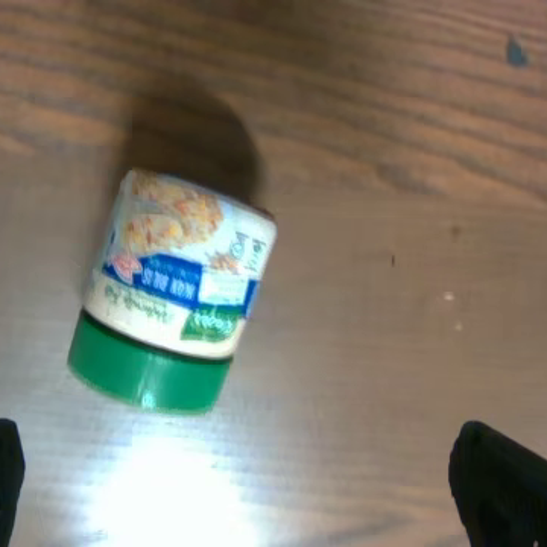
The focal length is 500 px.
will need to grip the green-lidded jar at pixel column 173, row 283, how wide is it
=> 6.0 cm
